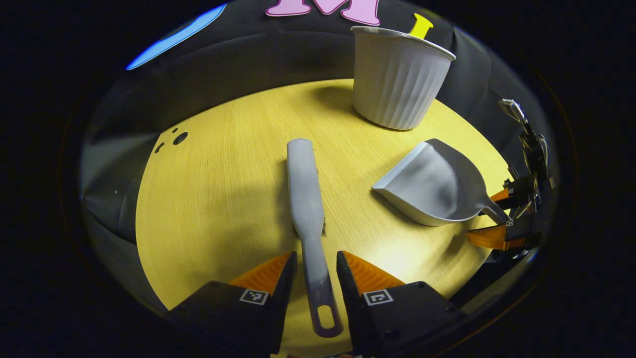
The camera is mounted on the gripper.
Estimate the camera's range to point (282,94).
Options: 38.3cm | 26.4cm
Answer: 38.3cm
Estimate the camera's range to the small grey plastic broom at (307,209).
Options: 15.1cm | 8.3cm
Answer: 15.1cm
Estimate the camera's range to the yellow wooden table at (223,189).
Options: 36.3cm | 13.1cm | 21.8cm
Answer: 21.8cm
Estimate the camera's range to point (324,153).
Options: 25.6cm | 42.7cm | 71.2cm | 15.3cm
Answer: 25.6cm
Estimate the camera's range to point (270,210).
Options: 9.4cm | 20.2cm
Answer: 20.2cm
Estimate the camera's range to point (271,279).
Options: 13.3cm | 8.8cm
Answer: 8.8cm
